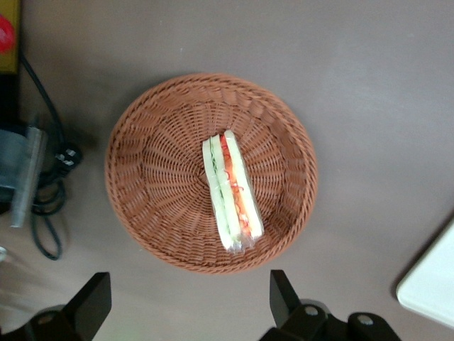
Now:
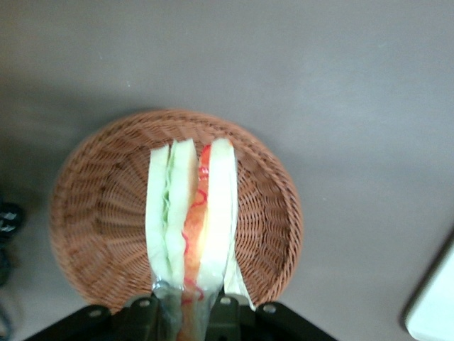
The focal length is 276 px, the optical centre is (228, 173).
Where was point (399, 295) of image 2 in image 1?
[394, 266]
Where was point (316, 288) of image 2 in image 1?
[320, 249]
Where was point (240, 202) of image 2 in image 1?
[265, 163]
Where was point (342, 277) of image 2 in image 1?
[345, 243]
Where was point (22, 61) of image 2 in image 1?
[95, 21]
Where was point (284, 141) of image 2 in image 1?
[309, 113]
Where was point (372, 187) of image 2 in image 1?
[382, 165]
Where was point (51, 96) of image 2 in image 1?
[115, 54]
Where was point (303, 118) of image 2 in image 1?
[329, 95]
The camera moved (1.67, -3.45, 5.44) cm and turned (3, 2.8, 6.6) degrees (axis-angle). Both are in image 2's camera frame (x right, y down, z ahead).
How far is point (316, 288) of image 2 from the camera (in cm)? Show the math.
Same point in image 1: (320, 249)
Lens distortion: small
Corrected for the turn = (320, 249) rotated by (-3, -2.8, -6.6) degrees = (315, 253)
Shift in y = 253 - 288 = -35 px
Pixels from centre = 253 - 173 = 80 px
Depth = (focal length * move down - pixels from centre * move ahead) / shift = (276 * (-3.45) - 80 * 5.44) / (-35) = (-952.2 - 435.2) / (-35) = -1387.4 / (-35) = 39.6 cm
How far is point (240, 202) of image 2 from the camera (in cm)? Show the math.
Same point in image 1: (265, 163)
Lens distortion: small
Corrected for the turn = (265, 163) rotated by (-3, -2.8, -6.6) degrees = (251, 174)
Shift in y = 174 - 202 = -28 px
Pixels from centre = 174 - 173 = 1 px
Depth = (focal length * move down - pixels from centre * move ahead) / shift = (276 * (-3.45) - 1 * 5.44) / (-28) = (-952.2 - 5.44) / (-28) = -957.64 / (-28) = 34.2 cm
